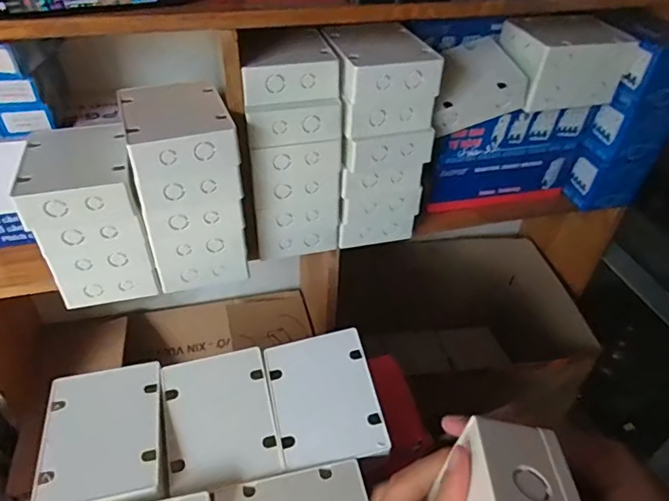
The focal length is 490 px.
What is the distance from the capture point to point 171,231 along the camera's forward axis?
21.29 inches

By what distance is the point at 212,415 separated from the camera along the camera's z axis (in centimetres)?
49.3

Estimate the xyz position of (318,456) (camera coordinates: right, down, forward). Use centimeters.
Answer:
(-1.5, 19.6, 46.7)

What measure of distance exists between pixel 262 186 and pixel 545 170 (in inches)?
17.00

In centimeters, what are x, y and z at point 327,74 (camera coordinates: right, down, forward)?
(-0.7, -19.1, 53.2)

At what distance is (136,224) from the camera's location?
0.522 metres

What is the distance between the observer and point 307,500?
43.6 centimetres

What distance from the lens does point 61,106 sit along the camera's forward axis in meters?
0.602

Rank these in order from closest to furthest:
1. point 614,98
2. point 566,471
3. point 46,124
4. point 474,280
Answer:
point 566,471 < point 46,124 < point 614,98 < point 474,280

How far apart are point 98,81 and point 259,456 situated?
52.1 centimetres

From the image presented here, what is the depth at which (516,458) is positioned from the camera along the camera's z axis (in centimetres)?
22.3

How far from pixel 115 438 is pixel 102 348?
43.8 centimetres

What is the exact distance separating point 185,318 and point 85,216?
0.439 meters

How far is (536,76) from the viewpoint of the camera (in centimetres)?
60.6

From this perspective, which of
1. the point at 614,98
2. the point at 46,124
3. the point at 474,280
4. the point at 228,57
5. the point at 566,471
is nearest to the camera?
the point at 566,471

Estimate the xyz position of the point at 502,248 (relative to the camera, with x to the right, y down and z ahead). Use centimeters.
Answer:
(35.8, -0.3, 105.1)

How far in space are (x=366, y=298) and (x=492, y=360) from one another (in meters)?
0.348

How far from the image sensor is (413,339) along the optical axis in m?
1.222

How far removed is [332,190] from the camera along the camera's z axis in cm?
60.1

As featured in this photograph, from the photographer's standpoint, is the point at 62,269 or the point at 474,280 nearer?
the point at 62,269

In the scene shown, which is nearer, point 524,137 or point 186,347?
point 524,137

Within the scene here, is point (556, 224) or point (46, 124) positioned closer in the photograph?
point (46, 124)

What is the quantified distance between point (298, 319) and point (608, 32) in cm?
64.7
